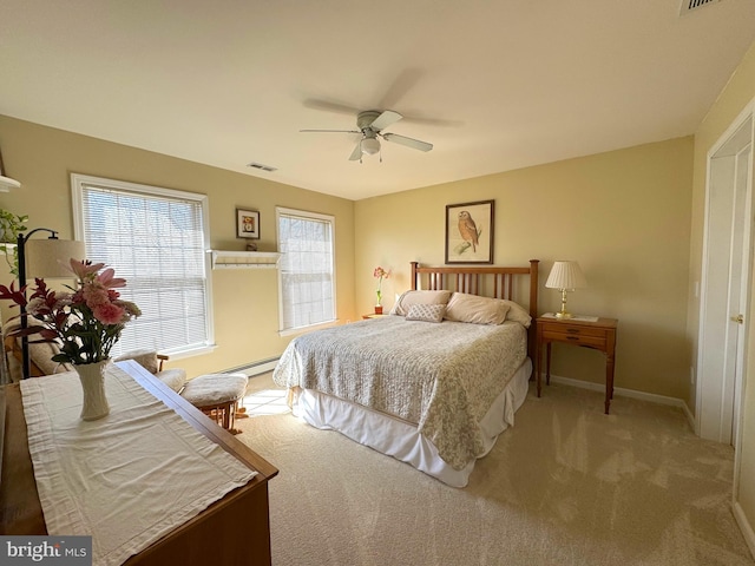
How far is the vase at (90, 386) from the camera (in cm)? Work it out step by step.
Opposite edges: (91, 363), (98, 419)
Actual size ≈ 20.2 cm
Size in the image = √((98 - 91)² + (419 - 363)²) = 56 px
Focal length ≈ 310 px
Distance = focal length × actual size / size in the image = 310 × 20.2 / 56 = 111.8 cm
